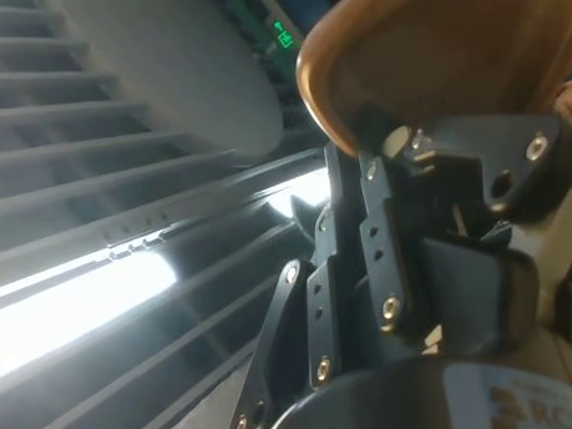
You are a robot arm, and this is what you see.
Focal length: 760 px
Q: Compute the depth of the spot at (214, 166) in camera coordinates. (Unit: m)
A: Approximately 3.671 m
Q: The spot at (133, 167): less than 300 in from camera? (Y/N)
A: Y
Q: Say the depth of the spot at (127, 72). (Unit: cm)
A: Approximately 347.3 cm
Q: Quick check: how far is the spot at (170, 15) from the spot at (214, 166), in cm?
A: Approximately 96.1 cm
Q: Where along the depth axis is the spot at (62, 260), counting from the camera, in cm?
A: Approximately 242.5 cm
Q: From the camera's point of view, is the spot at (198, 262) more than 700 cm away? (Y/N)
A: N
